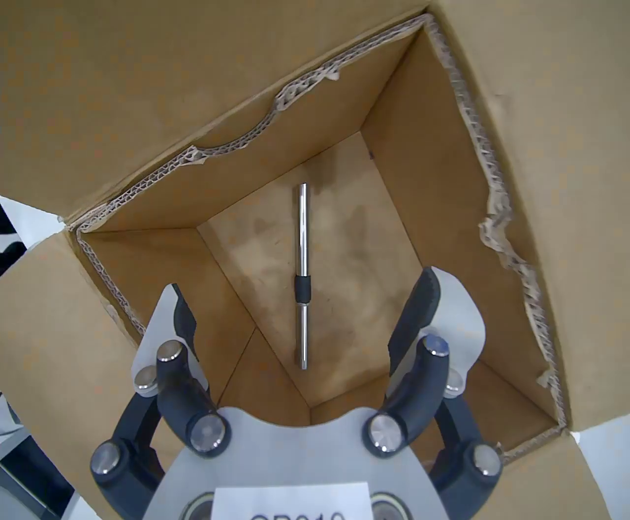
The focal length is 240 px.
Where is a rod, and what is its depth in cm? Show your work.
Location: (302, 280)
Endpoints: (300, 184), (304, 369)
Size in the image = √((304 - 300)² + (369 - 184)²) = 185 px
True size ≈ 22.5 cm
Distance from the camera = focal length · true size / size in the image = 240 · 22.5 / 185 = 29.2 cm
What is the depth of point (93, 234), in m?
0.149
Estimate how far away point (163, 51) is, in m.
0.082
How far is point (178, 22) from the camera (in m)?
0.075
